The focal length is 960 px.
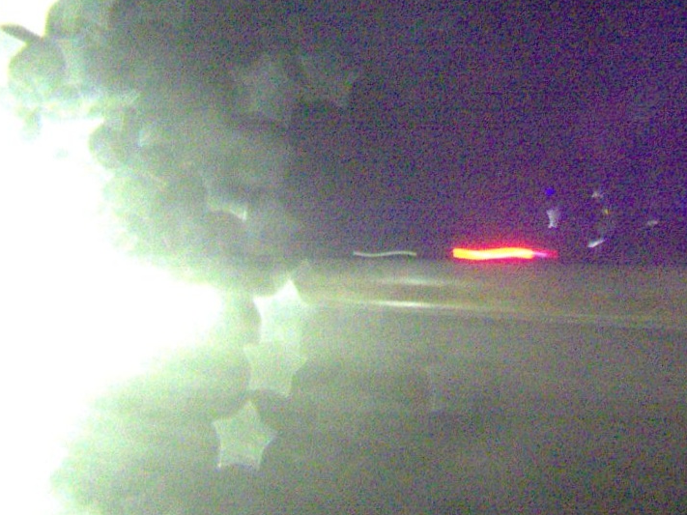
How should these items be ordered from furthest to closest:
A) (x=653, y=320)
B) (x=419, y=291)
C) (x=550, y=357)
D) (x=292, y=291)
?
(x=292, y=291) → (x=419, y=291) → (x=653, y=320) → (x=550, y=357)

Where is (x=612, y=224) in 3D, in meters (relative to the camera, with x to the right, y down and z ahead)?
(18.59, -2.26, 67.33)

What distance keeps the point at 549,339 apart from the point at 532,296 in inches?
145

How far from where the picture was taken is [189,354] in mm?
11111

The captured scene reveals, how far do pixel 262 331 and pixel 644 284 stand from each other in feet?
18.6

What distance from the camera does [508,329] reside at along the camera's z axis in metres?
13.1

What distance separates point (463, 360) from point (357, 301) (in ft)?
24.3

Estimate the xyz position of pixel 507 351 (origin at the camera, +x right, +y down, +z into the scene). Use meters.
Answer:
(1.82, 1.01, 10.81)

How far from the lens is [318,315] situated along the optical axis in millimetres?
15548

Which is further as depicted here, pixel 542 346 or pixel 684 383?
pixel 542 346

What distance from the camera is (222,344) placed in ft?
38.9

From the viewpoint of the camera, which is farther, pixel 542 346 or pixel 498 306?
pixel 498 306

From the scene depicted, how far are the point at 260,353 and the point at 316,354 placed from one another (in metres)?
0.66

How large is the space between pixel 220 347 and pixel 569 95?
62239 millimetres

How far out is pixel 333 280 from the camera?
59.7ft

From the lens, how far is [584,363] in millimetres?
9940

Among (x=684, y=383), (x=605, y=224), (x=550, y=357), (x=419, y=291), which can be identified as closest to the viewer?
(x=684, y=383)

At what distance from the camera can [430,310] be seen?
52.4 ft

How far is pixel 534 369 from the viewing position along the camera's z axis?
9.64m

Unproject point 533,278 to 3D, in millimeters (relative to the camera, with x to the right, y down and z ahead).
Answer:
(3034, 320, 15483)

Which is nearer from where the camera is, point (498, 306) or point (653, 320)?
point (653, 320)

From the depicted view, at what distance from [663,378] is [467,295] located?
7.26 m

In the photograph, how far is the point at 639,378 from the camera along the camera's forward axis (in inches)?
355
